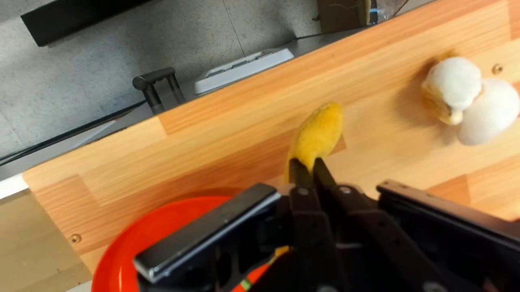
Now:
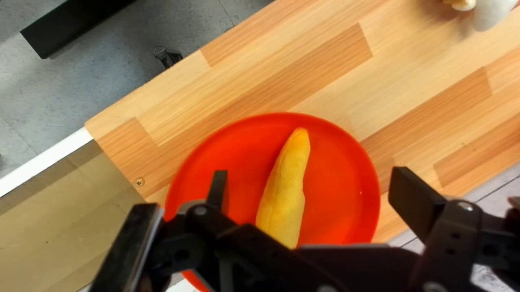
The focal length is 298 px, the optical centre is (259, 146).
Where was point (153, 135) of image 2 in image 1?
[96, 195]
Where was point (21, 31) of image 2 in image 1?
[22, 15]
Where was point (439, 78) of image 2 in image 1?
[416, 180]
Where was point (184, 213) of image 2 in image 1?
on the gripper
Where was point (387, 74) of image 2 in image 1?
[359, 168]
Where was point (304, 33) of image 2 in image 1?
[275, 115]
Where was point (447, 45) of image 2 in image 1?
[429, 147]
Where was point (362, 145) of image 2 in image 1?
hidden
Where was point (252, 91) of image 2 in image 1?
[210, 165]
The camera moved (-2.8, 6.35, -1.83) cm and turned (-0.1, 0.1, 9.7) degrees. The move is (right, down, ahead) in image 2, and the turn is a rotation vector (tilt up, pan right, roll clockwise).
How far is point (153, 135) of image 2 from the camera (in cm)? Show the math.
In image 1: (96, 195)
Lens distortion: small
Corrected for the turn = (96, 195) rotated by (0.1, -0.1, -9.7) degrees = (106, 221)
Parallax in y = 221 - 135 = 86 px
Pixels from centre = 221 - 146 = 75 px
Depth = (focal length * move down - pixels from centre * move ahead) / parallax = (298 * 6.35 - 75 * (-1.83)) / 86 = (1892.3 - (-137.25)) / 86 = 2029.55 / 86 = 23.6 cm
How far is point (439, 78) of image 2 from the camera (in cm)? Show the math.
In image 1: (416, 180)
Lens distortion: small
Corrected for the turn = (416, 180) rotated by (0.1, -0.1, -9.7) degrees = (419, 153)
Parallax in y = 153 - 78 = 75 px
Pixels from centre = 153 - 146 = 7 px
Depth = (focal length * move down - pixels from centre * move ahead) / parallax = (298 * 6.35 - 7 * (-1.83)) / 75 = (1892.3 - (-12.81)) / 75 = 1905.11 / 75 = 25.4 cm
